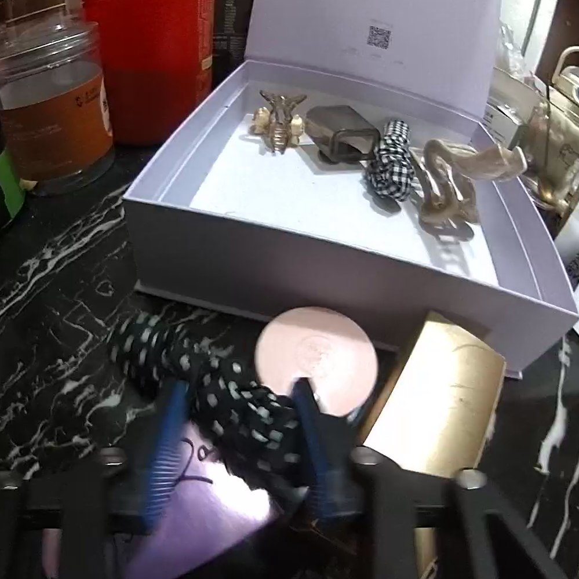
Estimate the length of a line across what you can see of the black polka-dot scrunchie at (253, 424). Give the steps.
Actual size ≈ 2.8 cm
Opposite edges: (194, 421), (244, 364)
Apparent size = √((244 − 194)² + (421 − 364)²) = 76 px
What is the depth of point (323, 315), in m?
0.149
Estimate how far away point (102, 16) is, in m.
0.177
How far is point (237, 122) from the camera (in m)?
0.284
